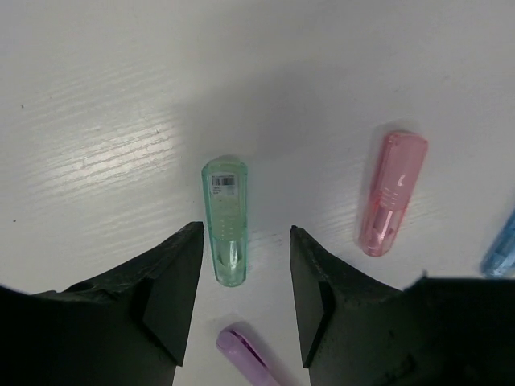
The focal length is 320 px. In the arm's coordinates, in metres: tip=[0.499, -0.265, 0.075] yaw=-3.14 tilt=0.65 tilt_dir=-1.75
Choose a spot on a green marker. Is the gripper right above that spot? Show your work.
Green marker: at (224, 221)
Going straight down, the gripper lands at: (238, 206)
Error right in the image ≈ -0.008 m
Error up in the image ≈ -0.009 m
Image right, in the arm's axes = (cos(yaw), sin(yaw)) = (cos(-3.14), sin(-3.14)) = (-1.000, -0.002)
Image up, in the arm's axes = (-sin(yaw), cos(yaw)) = (0.002, -1.000)
Move = error right × image right + error up × image up = -0.008 × (-1.000, -0.002) + (-0.009) × (0.002, -1.000) = (0.008, 0.009) m
Target = tip + move = (0.499, -0.265) + (0.008, 0.009) = (0.507, -0.256) m
Length of the move = √(0.008² + 0.009²) = 0.012 m
Lined up (within 0.02 m)? 0.012 < 0.02, so yes
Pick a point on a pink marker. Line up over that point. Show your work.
Pink marker: at (393, 193)
Going straight down, the gripper lands at: (238, 206)
Error right in the image ≈ 0.100 m
Error up in the image ≈ 0.006 m
Image right, in the arm's axes = (cos(yaw), sin(yaw)) = (cos(-3.14), sin(-3.14)) = (-1.000, -0.002)
Image up, in the arm's axes = (-sin(yaw), cos(yaw)) = (0.002, -1.000)
Move = error right × image right + error up × image up = 0.100 × (-1.000, -0.002) + 0.006 × (0.002, -1.000) = (-0.100, -0.006) m
Target = tip + move = (0.499, -0.265) + (-0.100, -0.006) = (0.399, -0.271) m
Length of the move = √((-0.100)² + (-0.006)²) = 0.100 m
Lined up to begin with (within 0.02 m)? 0.100 ≥ 0.02, so no
